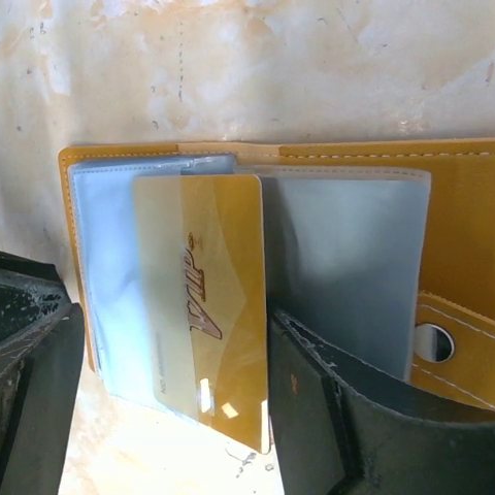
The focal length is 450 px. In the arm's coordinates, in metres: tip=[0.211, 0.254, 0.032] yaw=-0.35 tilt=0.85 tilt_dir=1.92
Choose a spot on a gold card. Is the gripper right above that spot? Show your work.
Gold card: pixel (197, 210)
Spot straight below the gripper: (171, 311)
Offset right in the image ≈ 0.014 m
Offset up in the image ≈ 0.036 m
Image right, in the arm's axes = (cos(yaw), sin(yaw)) = (cos(-0.35), sin(-0.35)) = (0.939, -0.343)
Image up, in the arm's axes = (-sin(yaw), cos(yaw)) = (0.343, 0.939)
Move = offset right × image right + offset up × image up = 0.014 × (0.939, -0.343) + 0.036 × (0.343, 0.939) = (0.025, 0.029) m
New position = tip + move = (0.211, 0.254) + (0.025, 0.029) = (0.236, 0.283) m
Length of the move = √(0.025² + 0.029²) = 0.038 m
Lined up (within 0.02 m)? 0.038 ≥ 0.02, so no
